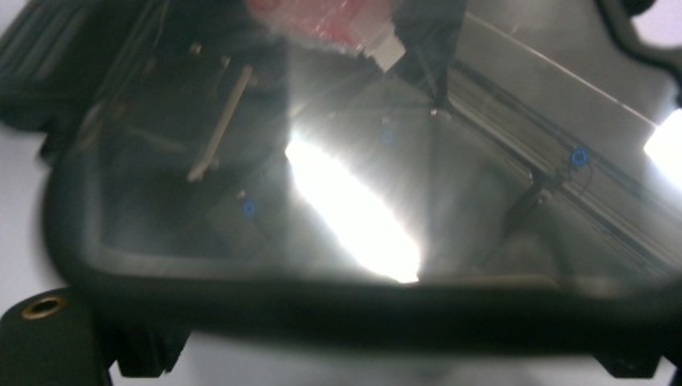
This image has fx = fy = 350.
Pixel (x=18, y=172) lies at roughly 16.3 cm from the camera.
